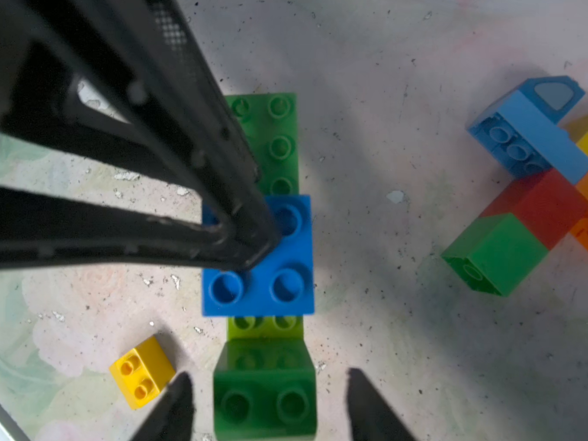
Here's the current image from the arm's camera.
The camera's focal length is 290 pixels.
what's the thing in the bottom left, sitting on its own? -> a small yellow toy brick
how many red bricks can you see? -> there's just one red brick.
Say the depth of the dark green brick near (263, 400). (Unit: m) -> 0.081
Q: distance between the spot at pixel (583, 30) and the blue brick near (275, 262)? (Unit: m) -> 0.322
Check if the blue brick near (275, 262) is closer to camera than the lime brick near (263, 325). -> yep
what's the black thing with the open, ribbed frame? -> a gripper finger
